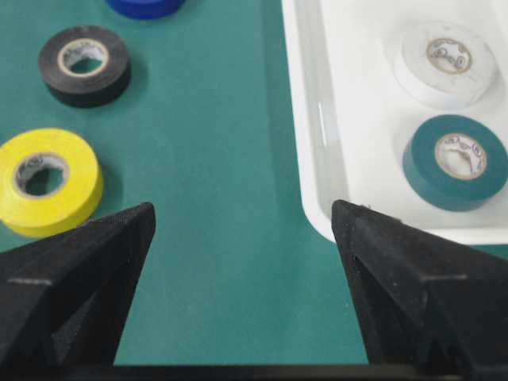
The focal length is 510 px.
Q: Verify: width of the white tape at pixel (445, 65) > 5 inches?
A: nope
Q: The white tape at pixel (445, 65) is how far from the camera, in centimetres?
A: 41.0 centimetres or so.
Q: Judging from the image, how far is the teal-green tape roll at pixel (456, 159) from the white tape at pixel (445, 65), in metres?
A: Around 0.088 metres.
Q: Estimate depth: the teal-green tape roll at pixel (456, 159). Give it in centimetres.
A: Approximately 37.0 centimetres.
